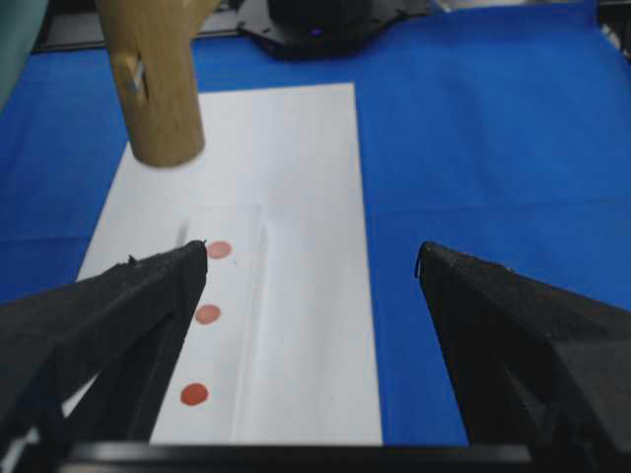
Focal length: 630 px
camera distance the spot at pixel (255, 81) minus the spot at pixel (553, 157) (centimetres) = 14
measured depth of the spot at pixel (243, 375) (centimetres) = 40
measured depth of the spot at pixel (392, 189) (centimetres) = 55
distance between the spot at pixel (359, 299) and the spot at pixel (392, 189) (centimetres) = 13
